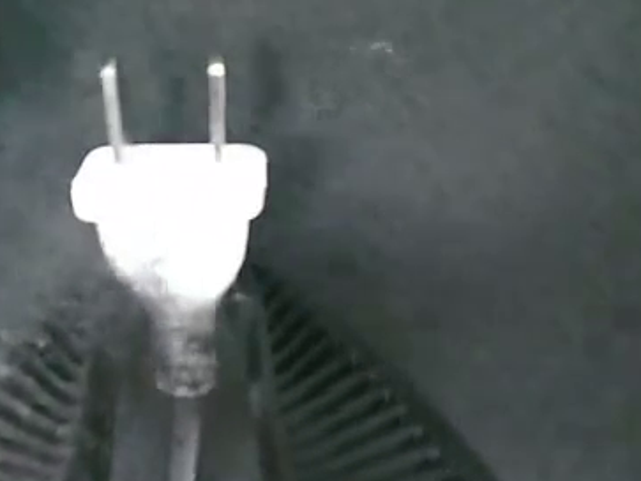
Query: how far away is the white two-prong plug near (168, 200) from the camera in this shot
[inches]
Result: 4 inches
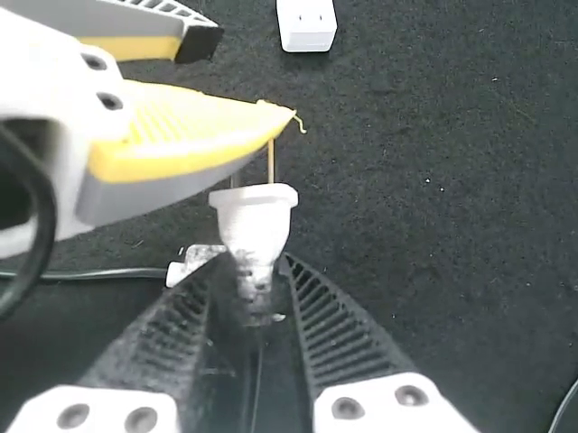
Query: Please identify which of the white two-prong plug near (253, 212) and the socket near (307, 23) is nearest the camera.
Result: the white two-prong plug
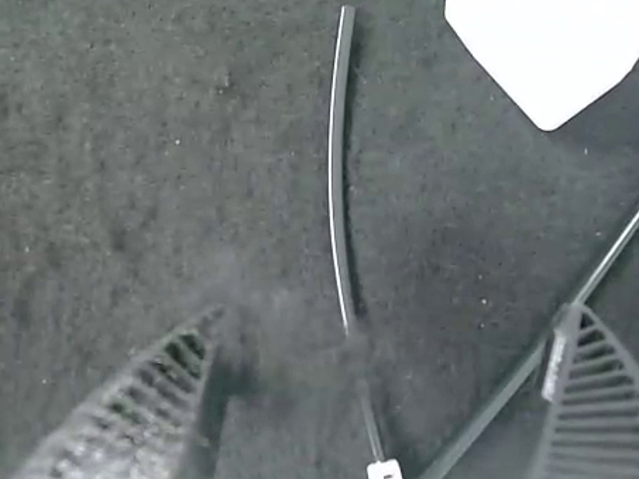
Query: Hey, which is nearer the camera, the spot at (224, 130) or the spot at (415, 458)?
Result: the spot at (415, 458)
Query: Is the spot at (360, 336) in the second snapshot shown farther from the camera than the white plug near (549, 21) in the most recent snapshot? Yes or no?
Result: no
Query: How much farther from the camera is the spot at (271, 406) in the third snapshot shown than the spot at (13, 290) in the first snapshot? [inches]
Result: 2 inches
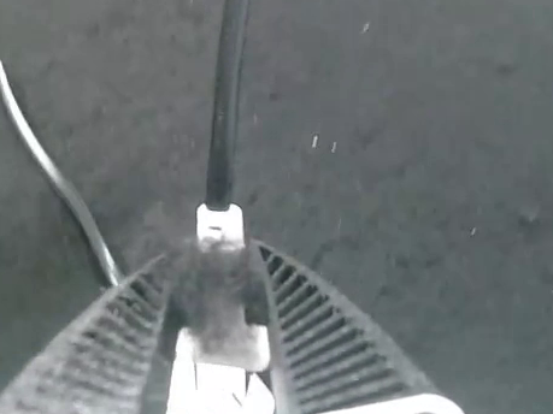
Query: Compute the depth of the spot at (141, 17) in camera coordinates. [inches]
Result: 10 inches
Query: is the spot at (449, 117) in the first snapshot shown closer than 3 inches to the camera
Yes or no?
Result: no
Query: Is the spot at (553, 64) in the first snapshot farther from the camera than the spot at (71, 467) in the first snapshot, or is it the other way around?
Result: the spot at (553, 64) in the first snapshot
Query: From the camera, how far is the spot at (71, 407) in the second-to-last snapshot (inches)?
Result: 7 inches
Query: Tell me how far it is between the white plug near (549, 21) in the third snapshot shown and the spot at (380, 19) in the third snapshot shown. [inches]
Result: 2 inches
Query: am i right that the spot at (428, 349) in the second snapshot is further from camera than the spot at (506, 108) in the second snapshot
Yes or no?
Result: no
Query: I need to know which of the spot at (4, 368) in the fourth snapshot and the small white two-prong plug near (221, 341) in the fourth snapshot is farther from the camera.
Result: the spot at (4, 368) in the fourth snapshot
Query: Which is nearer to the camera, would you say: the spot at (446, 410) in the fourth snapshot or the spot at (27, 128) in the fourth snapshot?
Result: the spot at (446, 410) in the fourth snapshot
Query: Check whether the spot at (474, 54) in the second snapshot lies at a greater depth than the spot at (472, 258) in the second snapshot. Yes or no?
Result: yes
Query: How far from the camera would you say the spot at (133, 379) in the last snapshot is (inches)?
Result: 3 inches
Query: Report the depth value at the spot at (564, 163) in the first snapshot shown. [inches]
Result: 5 inches
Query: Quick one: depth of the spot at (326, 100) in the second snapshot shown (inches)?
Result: 9 inches
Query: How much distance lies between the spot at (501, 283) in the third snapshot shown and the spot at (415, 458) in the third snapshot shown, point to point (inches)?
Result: 2 inches
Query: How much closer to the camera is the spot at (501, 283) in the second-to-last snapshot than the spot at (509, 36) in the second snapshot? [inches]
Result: 4 inches
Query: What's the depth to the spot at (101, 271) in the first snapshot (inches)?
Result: 5 inches
